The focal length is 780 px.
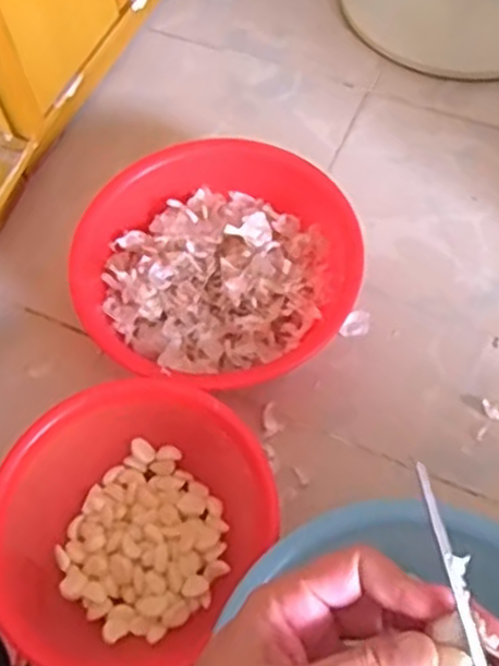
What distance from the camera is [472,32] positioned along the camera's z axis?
42.81 inches

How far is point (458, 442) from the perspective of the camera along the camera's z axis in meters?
0.85

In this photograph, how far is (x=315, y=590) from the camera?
33.6 centimetres

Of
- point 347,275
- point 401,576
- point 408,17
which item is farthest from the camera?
point 408,17

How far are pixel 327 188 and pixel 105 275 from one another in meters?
0.28

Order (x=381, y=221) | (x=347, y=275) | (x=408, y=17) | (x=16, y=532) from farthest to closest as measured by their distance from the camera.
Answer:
1. (x=408, y=17)
2. (x=381, y=221)
3. (x=347, y=275)
4. (x=16, y=532)

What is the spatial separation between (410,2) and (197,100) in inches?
13.88

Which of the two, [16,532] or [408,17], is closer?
[16,532]

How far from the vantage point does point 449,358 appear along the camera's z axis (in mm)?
895

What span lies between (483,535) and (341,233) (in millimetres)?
374

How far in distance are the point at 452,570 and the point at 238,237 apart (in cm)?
64.7

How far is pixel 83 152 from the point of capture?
3.468 feet

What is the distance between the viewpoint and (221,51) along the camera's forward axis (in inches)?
44.41

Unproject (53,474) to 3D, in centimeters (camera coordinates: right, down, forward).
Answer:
(-19.3, 13.7, 78.9)

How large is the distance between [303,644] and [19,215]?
0.81 meters

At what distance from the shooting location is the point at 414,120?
1.06 m

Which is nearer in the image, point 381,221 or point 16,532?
point 16,532

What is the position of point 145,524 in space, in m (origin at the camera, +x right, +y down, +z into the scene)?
(-0.103, 0.187, 0.800)

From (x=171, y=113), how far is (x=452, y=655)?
886 mm

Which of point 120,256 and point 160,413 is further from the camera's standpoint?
point 120,256

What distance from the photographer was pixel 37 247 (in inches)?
38.59

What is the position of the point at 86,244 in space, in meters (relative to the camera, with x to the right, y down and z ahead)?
(-0.186, -0.102, 0.883)

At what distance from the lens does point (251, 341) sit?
874 millimetres
